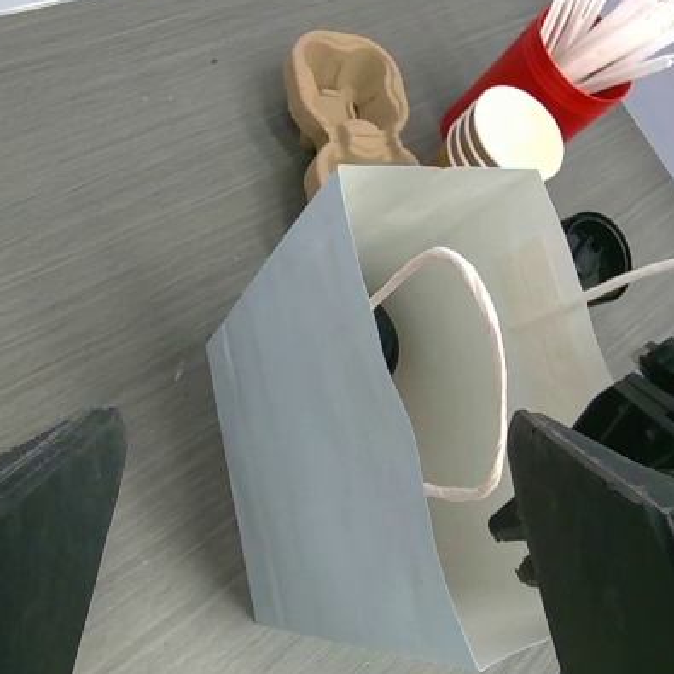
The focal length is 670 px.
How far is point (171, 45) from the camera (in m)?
0.594
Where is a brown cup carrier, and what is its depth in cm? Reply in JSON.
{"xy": [345, 82], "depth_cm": 62.3}
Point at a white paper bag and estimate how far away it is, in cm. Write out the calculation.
Position in the image: (355, 560)
Edges: (349, 643), (452, 169)
Size in pixels = √((452 − 349)² + (643 − 169)²) = 485 px
Real size ≈ 23.8 cm
Depth = focal length × real size ÷ size in pixels = 670 × 23.8 ÷ 485 = 32.9 cm
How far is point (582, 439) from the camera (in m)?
0.120
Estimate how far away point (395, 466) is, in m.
0.272
